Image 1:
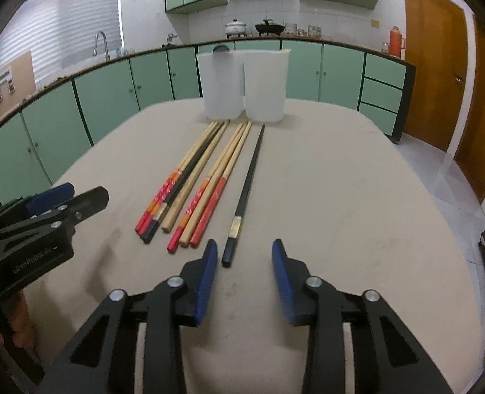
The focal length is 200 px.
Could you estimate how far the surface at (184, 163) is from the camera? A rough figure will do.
22cm

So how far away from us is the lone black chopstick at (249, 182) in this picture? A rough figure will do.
19cm

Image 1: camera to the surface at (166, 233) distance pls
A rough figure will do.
15cm

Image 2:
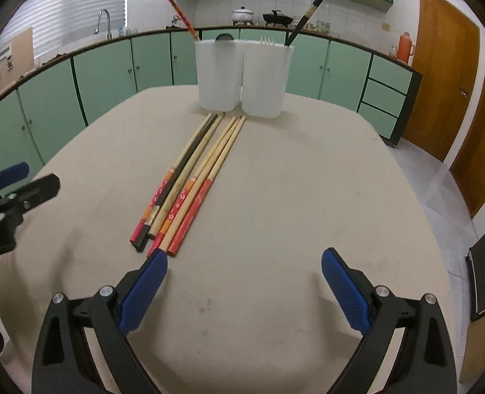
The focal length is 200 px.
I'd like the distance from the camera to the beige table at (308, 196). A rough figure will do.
18cm

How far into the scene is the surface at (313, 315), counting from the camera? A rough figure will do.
10cm

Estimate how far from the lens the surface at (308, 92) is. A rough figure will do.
149cm

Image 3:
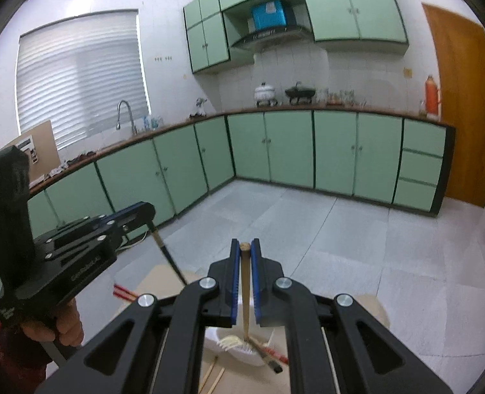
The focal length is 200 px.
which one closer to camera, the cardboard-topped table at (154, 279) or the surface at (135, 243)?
the cardboard-topped table at (154, 279)

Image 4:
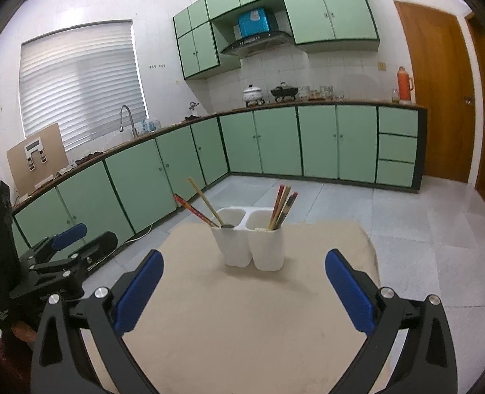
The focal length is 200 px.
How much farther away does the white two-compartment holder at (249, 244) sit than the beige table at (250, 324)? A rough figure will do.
9cm

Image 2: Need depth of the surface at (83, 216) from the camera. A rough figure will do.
14cm

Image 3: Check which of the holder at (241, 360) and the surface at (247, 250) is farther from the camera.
the holder at (241, 360)

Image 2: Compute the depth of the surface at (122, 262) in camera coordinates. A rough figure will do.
12cm

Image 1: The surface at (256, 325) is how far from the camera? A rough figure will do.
10cm

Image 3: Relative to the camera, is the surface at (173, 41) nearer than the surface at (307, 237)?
no

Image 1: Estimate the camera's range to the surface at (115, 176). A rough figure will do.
22cm

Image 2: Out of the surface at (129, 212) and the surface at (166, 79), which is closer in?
the surface at (129, 212)

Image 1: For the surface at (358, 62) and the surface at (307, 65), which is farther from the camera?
the surface at (307, 65)

